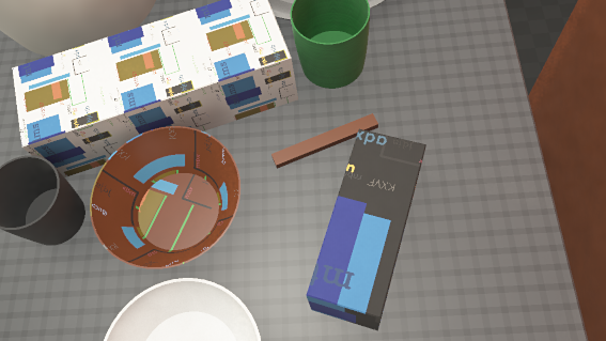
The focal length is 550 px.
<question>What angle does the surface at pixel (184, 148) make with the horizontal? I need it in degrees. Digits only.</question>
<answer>56</answer>
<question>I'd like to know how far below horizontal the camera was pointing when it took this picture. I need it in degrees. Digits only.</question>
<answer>65</answer>
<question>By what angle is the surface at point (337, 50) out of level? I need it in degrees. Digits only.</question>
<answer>89</answer>
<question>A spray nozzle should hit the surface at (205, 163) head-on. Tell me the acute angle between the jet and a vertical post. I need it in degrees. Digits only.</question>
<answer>55</answer>
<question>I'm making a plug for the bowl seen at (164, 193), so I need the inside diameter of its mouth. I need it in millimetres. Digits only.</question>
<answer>108</answer>
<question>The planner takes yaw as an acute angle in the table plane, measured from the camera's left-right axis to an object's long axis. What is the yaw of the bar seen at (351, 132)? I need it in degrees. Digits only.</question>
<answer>22</answer>
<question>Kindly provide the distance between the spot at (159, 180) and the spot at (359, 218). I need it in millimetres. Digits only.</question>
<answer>169</answer>
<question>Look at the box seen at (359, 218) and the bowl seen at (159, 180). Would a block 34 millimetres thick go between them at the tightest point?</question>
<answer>yes</answer>
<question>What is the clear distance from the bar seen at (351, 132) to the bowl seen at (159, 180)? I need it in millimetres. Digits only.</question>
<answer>40</answer>
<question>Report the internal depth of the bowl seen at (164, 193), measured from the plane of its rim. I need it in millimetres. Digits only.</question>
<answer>34</answer>
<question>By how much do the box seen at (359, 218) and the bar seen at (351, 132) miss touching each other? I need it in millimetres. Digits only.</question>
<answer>19</answer>
